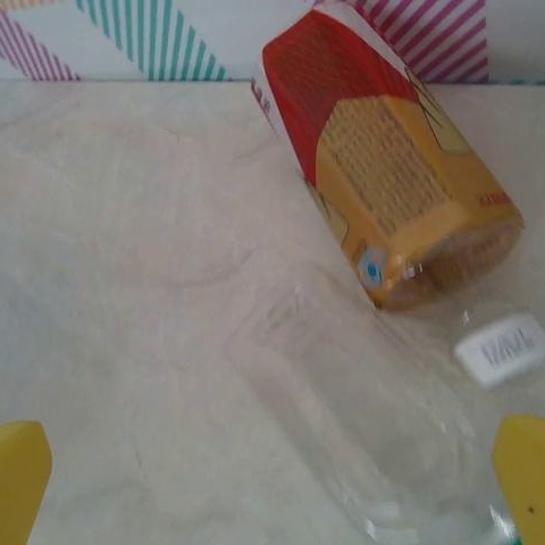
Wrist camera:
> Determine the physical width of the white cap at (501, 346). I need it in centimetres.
1.9
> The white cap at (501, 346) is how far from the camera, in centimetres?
15.1
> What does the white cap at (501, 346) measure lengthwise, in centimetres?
2.9
